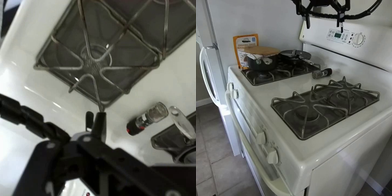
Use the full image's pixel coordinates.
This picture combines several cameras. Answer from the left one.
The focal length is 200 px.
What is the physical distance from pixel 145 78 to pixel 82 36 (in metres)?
0.168

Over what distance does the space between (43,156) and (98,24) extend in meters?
0.357

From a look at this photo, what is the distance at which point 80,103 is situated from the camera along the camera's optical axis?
21.99 inches

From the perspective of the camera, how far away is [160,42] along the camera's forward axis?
0.402m

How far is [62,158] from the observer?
110mm

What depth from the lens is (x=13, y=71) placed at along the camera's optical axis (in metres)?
0.525

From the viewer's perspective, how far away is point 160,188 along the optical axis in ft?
0.227

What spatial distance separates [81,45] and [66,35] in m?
0.036

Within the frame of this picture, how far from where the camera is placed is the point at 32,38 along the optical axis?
0.464m

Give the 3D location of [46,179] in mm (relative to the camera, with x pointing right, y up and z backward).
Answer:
(-21, -34, -87)

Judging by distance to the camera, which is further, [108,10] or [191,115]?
[191,115]

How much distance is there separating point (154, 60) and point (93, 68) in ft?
0.472

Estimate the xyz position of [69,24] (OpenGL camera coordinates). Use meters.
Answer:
(-0.057, 0.152, -0.422)

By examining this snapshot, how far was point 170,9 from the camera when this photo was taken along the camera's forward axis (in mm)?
357

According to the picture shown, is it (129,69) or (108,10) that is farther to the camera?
(129,69)

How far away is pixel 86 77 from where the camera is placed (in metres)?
0.500

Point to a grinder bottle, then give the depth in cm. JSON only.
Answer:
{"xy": [147, 118], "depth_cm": 49.6}
